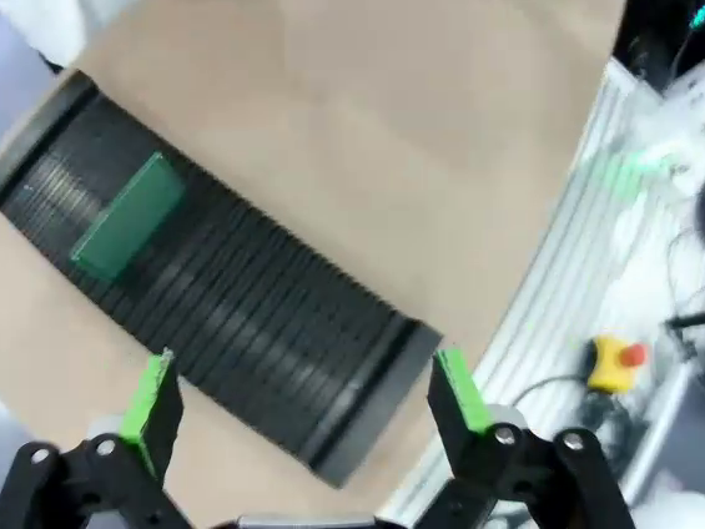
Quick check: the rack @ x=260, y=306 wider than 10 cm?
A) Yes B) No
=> A)
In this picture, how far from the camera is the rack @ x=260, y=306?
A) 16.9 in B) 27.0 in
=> A)
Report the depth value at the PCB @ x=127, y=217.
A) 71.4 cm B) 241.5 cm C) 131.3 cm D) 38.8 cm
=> D)
